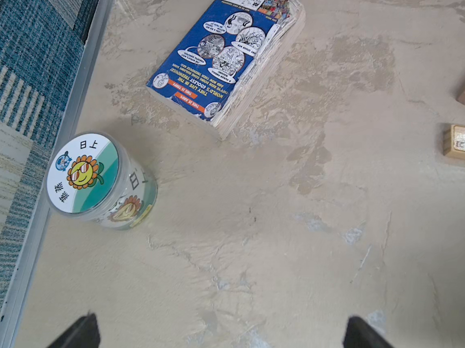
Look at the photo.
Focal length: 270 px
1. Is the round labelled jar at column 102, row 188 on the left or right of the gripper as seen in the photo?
left
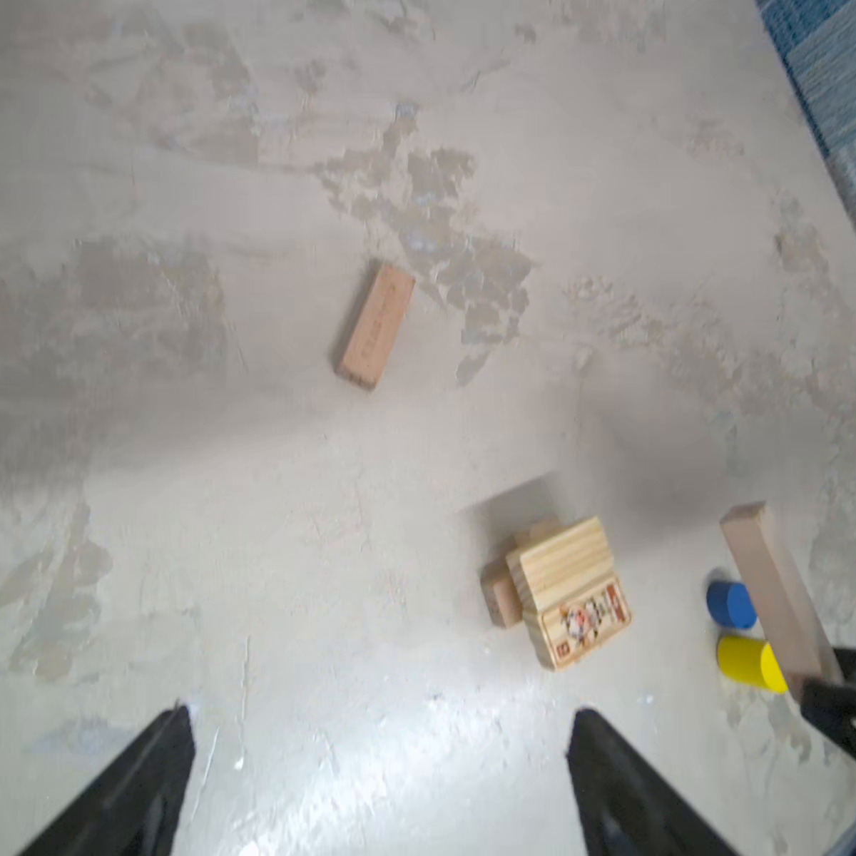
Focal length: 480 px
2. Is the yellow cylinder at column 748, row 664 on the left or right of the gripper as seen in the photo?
right
